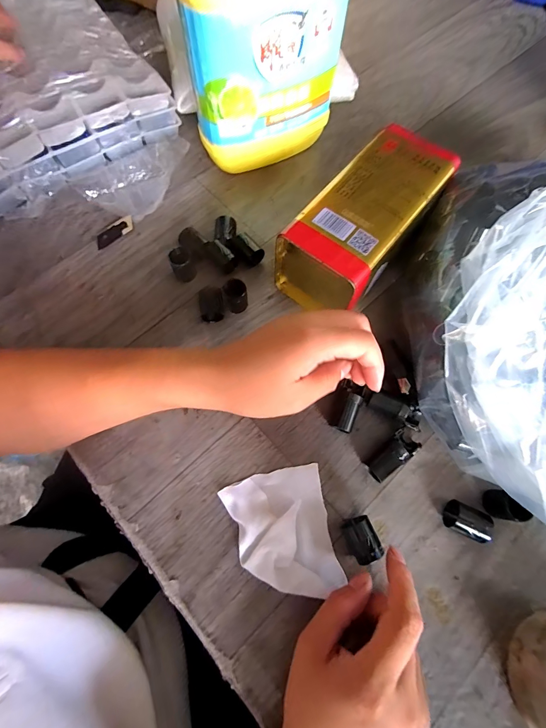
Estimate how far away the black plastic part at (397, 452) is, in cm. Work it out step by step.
Edges: (411, 438), (372, 477)
Physical size ≈ 4.7 cm
Apparent size = √((411 - 372)² + (477 - 438)²) = 55 px
Focal length ≈ 330 px
Depth = focal length · physical size / apparent size = 330 · 4.7 / 55 = 28.2 cm
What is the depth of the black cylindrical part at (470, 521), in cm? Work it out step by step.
Edges: (442, 510), (492, 535)
Physical size ≈ 4.5 cm
Apparent size = √((492 - 442)² + (535 - 510)²) = 56 px
Depth = focal length · physical size / apparent size = 330 · 4.5 / 56 = 26.5 cm
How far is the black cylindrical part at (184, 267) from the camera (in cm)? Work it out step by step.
Edges: (175, 247), (189, 282)
Physical size ≈ 3.7 cm
Apparent size = √((189 - 175)² + (282 - 247)²) = 38 px
Depth = focal length · physical size / apparent size = 330 · 3.7 / 38 = 32.1 cm
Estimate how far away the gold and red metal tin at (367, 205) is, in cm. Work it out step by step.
Edges: (418, 135), (295, 303)
Physical size ≈ 19.7 cm
Apparent size = √((418 - 295)² + (303 - 135)²) = 208 px
Depth = focal length · physical size / apparent size = 330 · 19.7 / 208 = 31.3 cm
